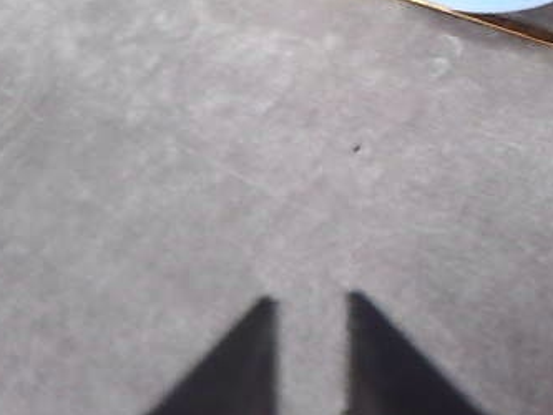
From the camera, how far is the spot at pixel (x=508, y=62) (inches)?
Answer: 10.9 inches
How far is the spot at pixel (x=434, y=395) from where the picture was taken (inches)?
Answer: 3.6 inches
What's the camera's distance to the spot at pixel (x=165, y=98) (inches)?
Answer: 12.5 inches
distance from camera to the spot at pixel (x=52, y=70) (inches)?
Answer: 13.6 inches
